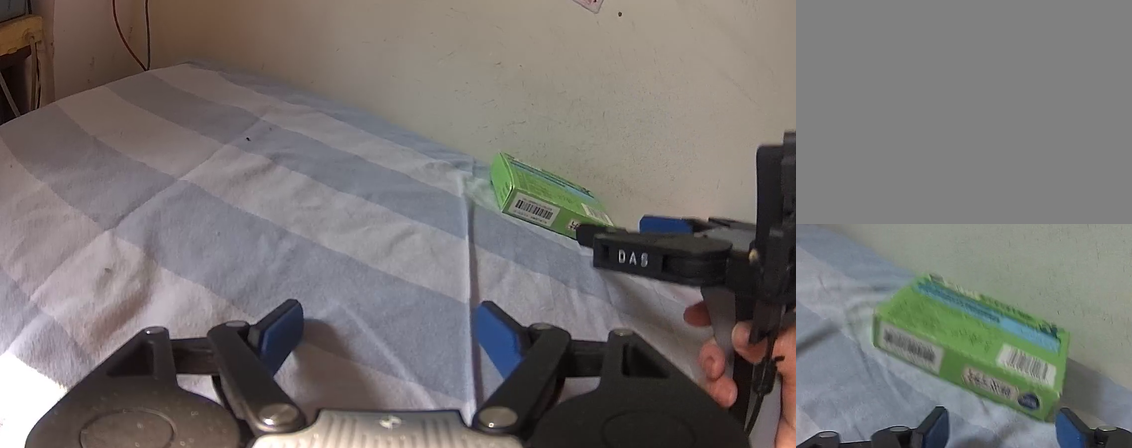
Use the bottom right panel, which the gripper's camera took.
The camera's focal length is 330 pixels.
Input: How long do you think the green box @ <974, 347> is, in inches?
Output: 5.3 in
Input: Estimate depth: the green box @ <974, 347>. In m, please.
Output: 0.209 m
